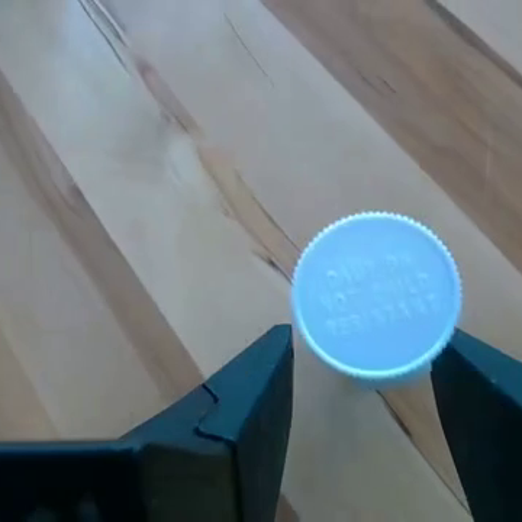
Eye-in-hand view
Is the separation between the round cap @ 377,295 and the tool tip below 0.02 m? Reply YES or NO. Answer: NO
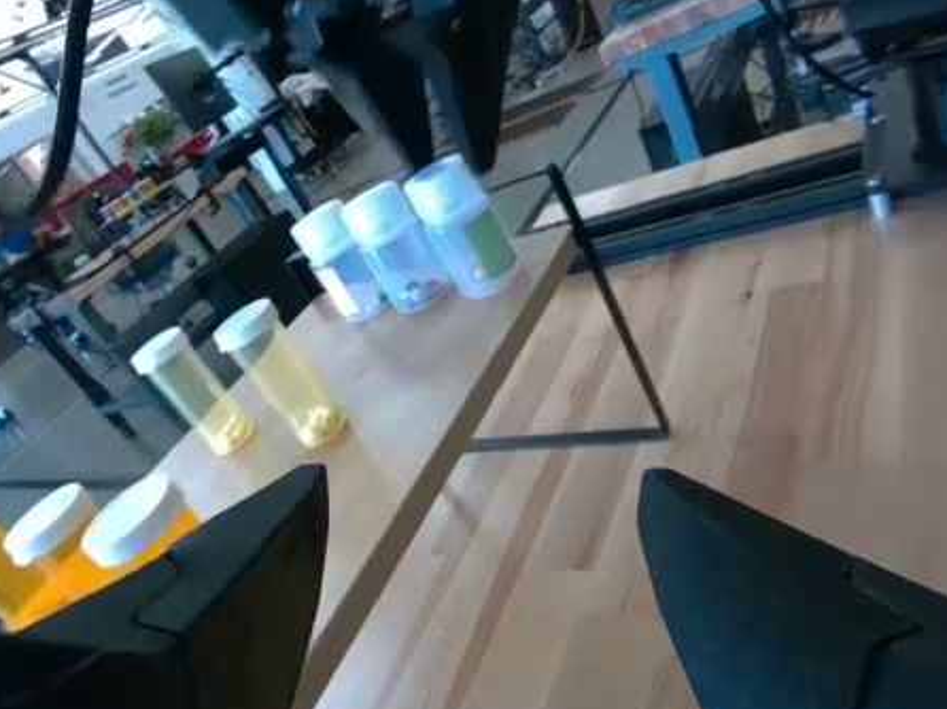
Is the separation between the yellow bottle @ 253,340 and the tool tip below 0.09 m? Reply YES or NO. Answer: NO
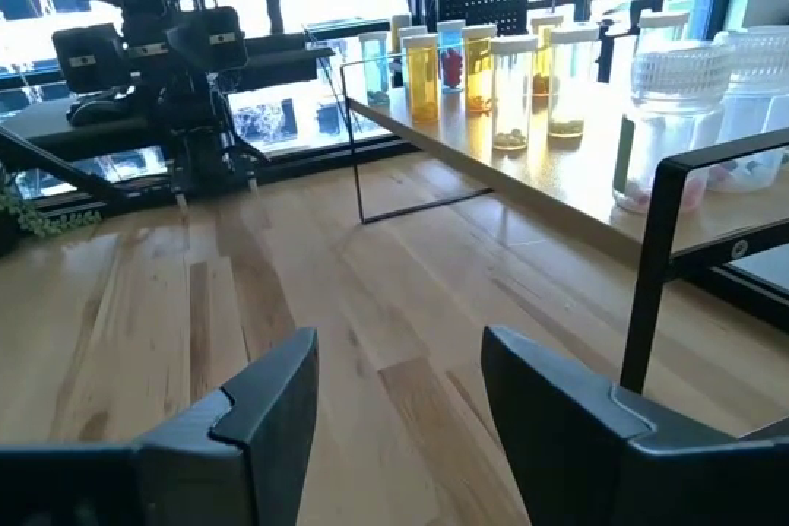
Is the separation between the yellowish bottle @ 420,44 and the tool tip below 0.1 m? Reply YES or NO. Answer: NO
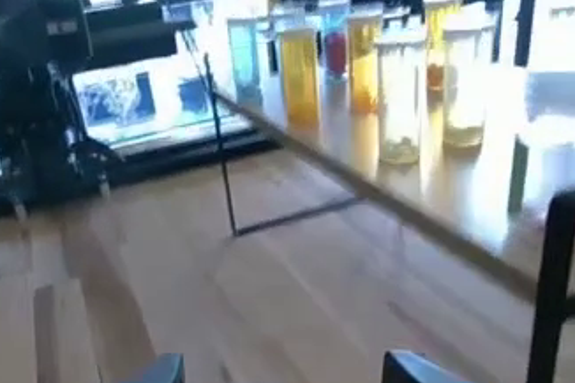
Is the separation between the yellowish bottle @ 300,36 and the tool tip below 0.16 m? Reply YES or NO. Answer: NO
